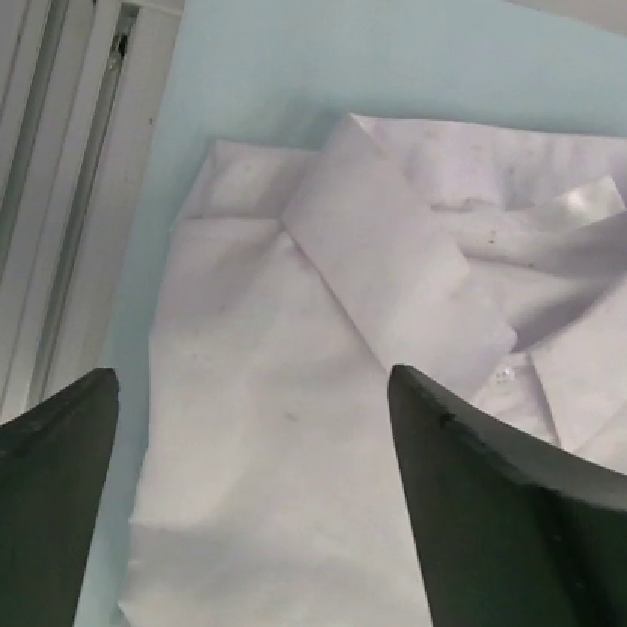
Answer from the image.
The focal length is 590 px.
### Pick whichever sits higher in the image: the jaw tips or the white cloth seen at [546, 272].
The white cloth seen at [546, 272]

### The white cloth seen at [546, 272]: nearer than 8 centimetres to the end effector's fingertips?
Nope

